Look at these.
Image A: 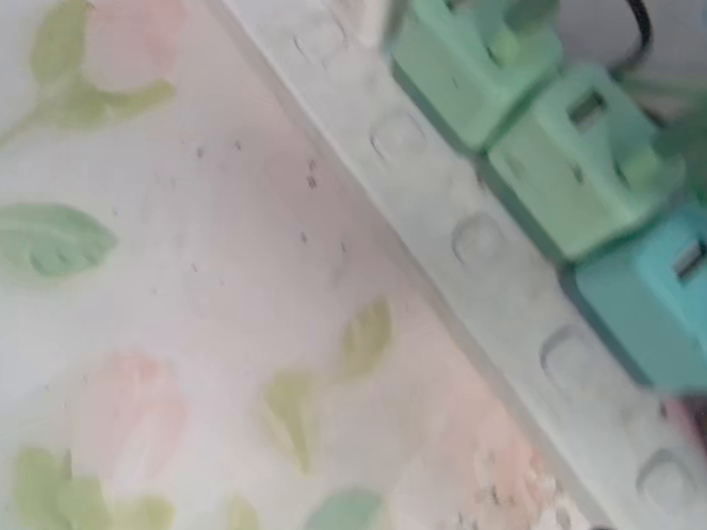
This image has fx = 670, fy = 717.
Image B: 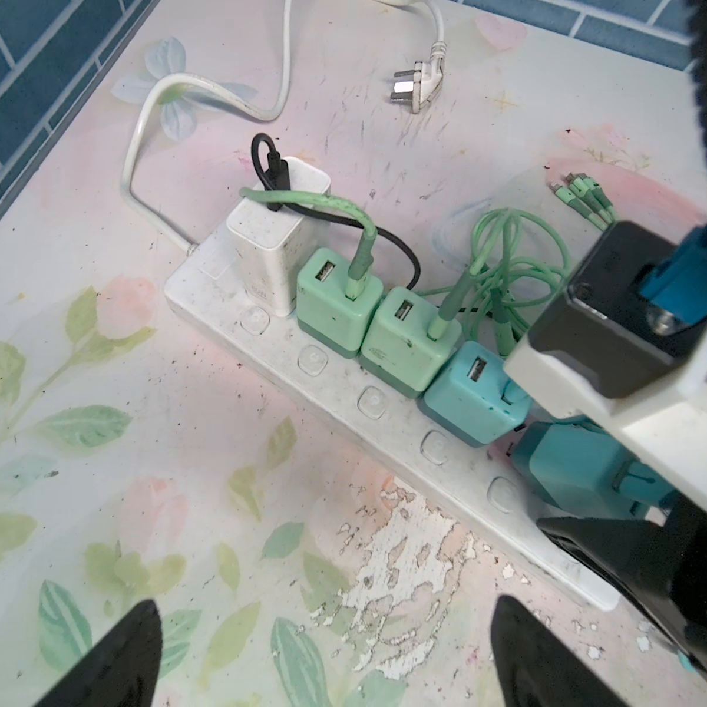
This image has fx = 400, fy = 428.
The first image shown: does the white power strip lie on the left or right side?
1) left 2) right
2) right
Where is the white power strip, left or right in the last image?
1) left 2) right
2) right
